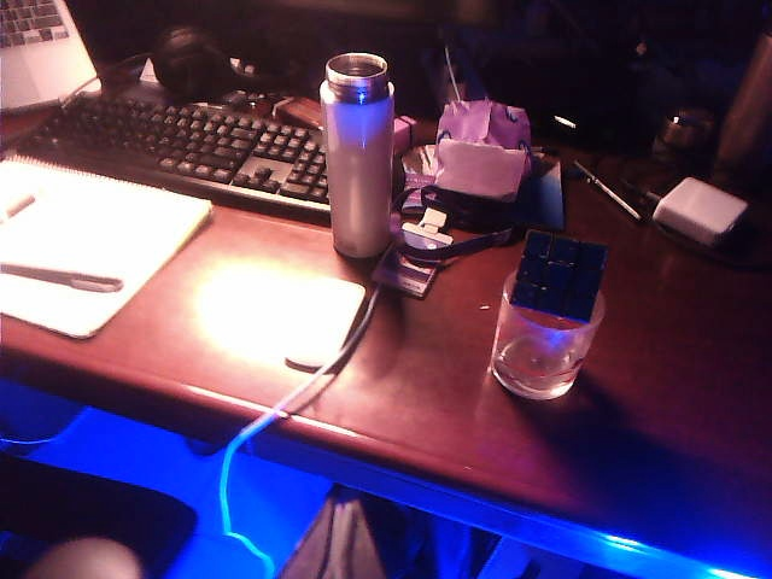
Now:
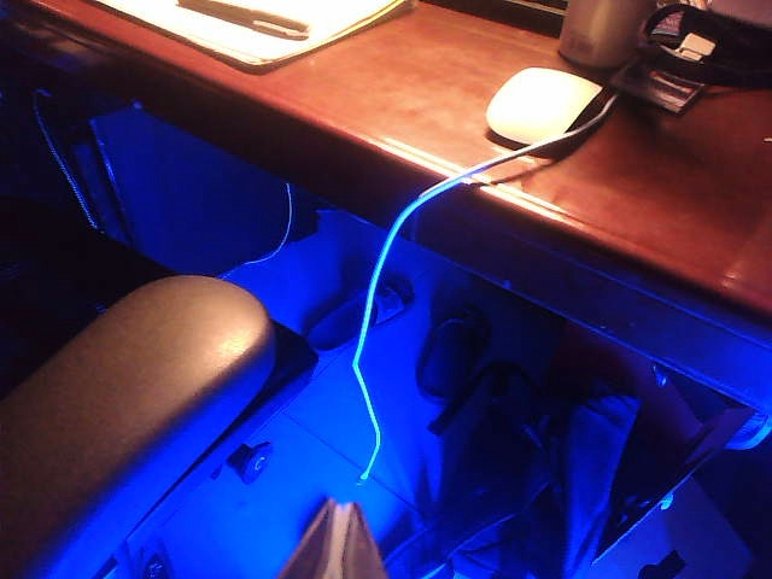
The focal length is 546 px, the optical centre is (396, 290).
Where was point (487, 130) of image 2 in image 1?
[285, 359]
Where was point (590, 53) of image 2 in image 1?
[355, 250]
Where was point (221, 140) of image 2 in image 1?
[66, 397]
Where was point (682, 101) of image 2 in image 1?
[423, 284]
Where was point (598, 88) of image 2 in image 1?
[362, 293]
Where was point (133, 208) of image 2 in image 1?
out of view
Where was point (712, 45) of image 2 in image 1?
[444, 215]
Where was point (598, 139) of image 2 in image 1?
[366, 341]
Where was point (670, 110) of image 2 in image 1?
[416, 295]
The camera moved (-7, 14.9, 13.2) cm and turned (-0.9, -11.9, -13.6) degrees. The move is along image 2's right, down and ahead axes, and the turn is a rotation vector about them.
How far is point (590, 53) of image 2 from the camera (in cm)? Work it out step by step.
Match in image 1: (355, 250)
Lens distortion: small
Corrected for the turn = (355, 250) rotated by (0.9, 11.9, 13.6) degrees = (480, 246)
Shift in y = 246 - 53 = 193 px
Pixels from centre = 246 - 290 = -44 px
Depth = (focal length * move down - pixels from centre * move ahead) / shift = (546 * 14.9 - (-44) * 13.2) / 193 = (8135.4 - (-580.8)) / 193 = 8716.2 / 193 = 45.2 cm
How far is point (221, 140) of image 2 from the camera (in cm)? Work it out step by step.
Match in image 1: (66, 397)
Lens distortion: small
Corrected for the turn = (66, 397) rotated by (0.9, 11.9, 13.6) degrees = (192, 318)
Shift in y = 318 - 140 = 178 px
Pixels from centre = 318 - 290 = 28 px
Depth = (focal length * move down - pixels from centre * move ahead) / shift = (546 * 14.9 - 28 * 13.2) / 178 = (8135.4 - 369.6) / 178 = 7765.8 / 178 = 43.6 cm
